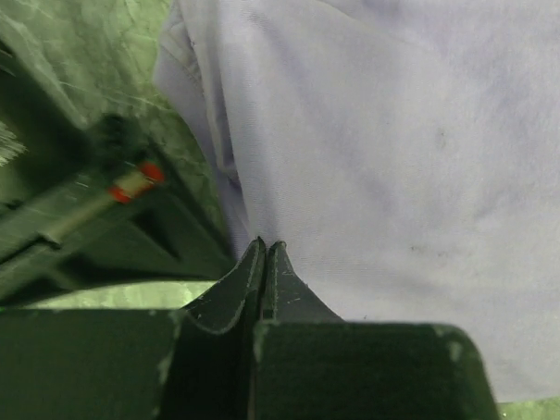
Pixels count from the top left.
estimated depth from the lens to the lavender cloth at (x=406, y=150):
7.8 in
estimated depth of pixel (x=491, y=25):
7.3 in
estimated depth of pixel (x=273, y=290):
3.7 in
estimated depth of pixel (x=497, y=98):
7.6 in
